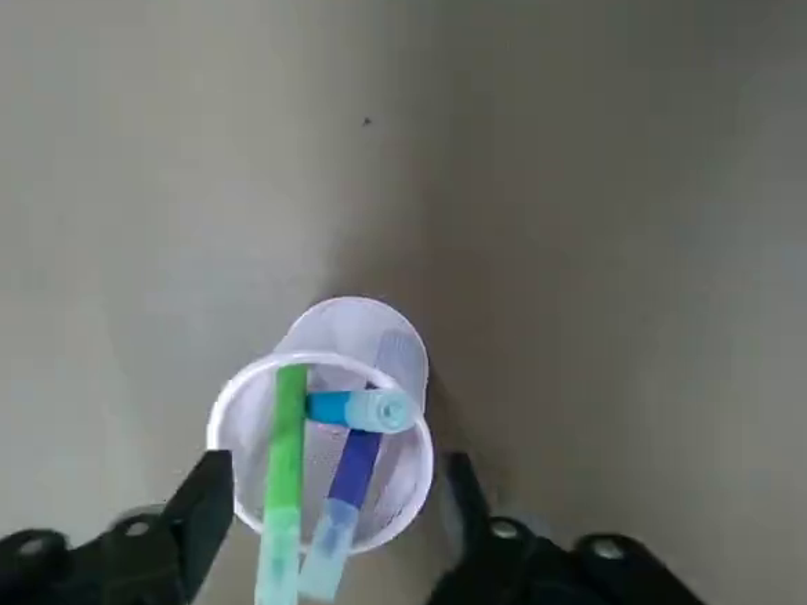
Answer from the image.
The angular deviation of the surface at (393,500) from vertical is 14°.
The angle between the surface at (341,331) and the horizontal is 86°.
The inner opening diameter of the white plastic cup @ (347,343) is 0.08 metres.
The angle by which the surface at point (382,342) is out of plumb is 3°.
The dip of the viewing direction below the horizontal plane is 74°.
